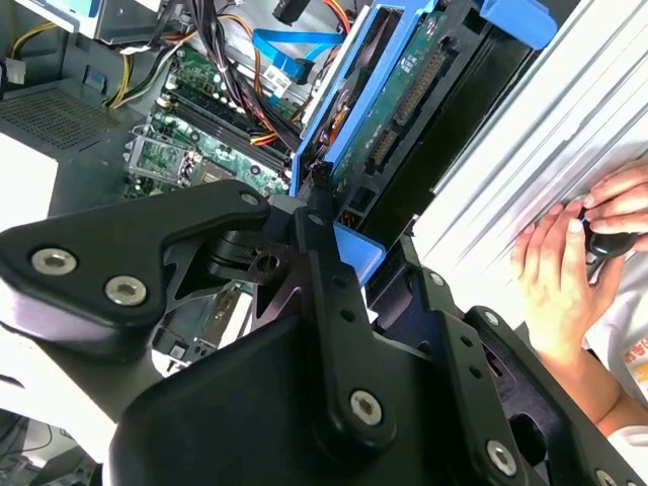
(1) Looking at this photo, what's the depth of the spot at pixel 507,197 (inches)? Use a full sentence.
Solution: The camera sees the spot at pixel 507,197 at a depth of 18.2 in.
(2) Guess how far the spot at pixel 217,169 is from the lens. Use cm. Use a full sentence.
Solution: From where the picture was taken, the spot at pixel 217,169 is about 46.0 cm away.
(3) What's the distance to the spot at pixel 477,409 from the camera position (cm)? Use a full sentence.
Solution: The spot at pixel 477,409 is at a depth of 7.5 cm.
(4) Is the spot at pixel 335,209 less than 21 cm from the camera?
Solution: yes
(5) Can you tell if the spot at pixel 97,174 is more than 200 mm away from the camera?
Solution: yes
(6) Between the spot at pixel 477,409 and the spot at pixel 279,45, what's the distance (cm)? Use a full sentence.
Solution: The estimated distance from the spot at pixel 279,45 to the spot at pixel 477,409 is 40.6 cm.
